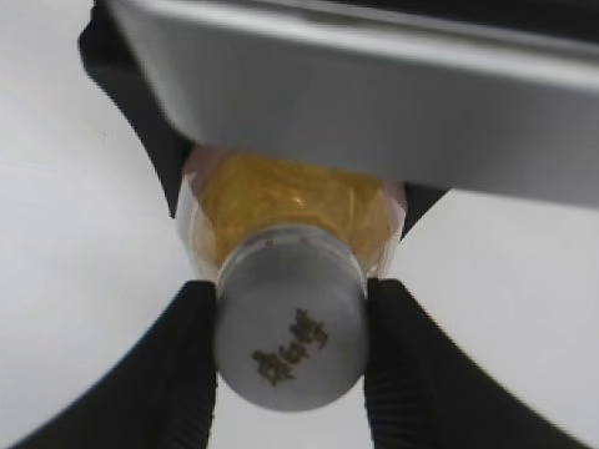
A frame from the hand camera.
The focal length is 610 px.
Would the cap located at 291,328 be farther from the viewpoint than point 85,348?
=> no
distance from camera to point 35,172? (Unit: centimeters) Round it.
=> 29 cm
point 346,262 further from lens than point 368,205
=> no
